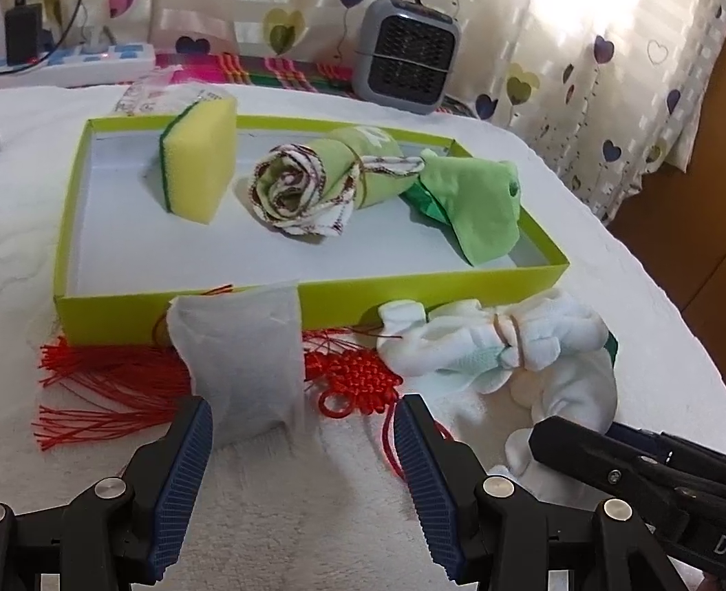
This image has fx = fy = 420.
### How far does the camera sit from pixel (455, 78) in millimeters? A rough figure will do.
623 mm.

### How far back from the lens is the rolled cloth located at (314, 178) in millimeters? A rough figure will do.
203 mm.

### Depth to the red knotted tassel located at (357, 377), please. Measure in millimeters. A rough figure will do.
171 mm.

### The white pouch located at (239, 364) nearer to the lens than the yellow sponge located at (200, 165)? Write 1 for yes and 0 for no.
1

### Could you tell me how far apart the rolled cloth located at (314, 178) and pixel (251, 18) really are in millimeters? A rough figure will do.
400 mm.

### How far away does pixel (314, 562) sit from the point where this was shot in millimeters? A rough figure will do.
123 mm.

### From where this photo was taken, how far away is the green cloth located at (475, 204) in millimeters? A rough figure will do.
254 mm.

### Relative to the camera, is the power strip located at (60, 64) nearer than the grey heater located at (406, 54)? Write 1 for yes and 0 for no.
1

